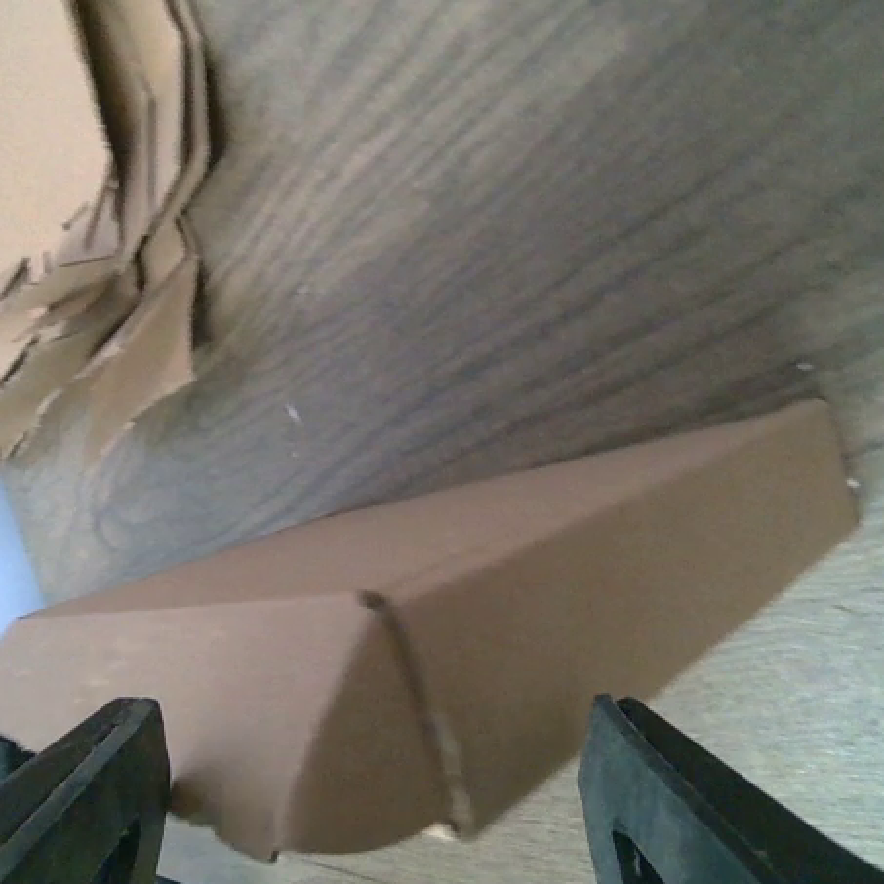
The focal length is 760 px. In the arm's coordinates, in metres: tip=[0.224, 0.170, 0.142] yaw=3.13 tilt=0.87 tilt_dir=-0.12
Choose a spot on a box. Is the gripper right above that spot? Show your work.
Box: pixel (373, 674)
Going straight down, the gripper lands at: (375, 743)
Offset right in the image ≈ -0.001 m
Offset up in the image ≈ 0.010 m
Image right, in the arm's axes = (cos(yaw), sin(yaw)) = (cos(3.13), sin(3.13)) = (-1.000, 0.012)
Image up, in the arm's axes = (-sin(yaw), cos(yaw)) = (-0.012, -1.000)
Move = offset right × image right + offset up × image up = -0.001 × (-1.000, 0.012) + 0.010 × (-0.012, -1.000) = (0.001, -0.010) m
Goal = tip + move = (0.224, 0.170) + (0.001, -0.010) = (0.225, 0.160) m
Distance to move = √(0.001² + (-0.010)²) = 0.010 m
Lined up (within 0.02 m)? 0.010 < 0.02, so yes
